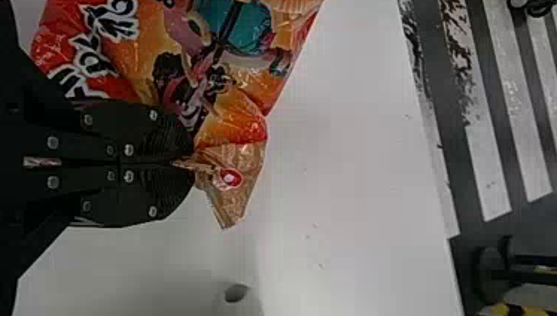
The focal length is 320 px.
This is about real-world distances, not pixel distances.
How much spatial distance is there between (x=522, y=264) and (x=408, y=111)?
7.426 feet

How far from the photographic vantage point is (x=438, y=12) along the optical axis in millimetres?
2064

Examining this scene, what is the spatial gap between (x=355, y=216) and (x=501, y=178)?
2.354 meters

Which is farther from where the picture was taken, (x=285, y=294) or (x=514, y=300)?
(x=514, y=300)

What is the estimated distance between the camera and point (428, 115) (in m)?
1.787

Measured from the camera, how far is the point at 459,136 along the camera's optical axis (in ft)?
6.373

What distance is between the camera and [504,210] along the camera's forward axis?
2.113 metres

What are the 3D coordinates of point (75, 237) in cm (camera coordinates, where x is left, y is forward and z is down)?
(12.3, 19.9, 4.8)

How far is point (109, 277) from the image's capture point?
0.674ft

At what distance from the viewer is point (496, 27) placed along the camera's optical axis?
100.88 inches

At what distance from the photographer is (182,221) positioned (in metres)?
0.235

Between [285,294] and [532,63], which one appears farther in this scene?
[532,63]

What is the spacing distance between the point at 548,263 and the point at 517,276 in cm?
38.7

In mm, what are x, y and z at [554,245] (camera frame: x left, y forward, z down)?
(-2245, 2493, 709)

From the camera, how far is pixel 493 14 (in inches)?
101.74

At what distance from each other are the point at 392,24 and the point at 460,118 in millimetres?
1859
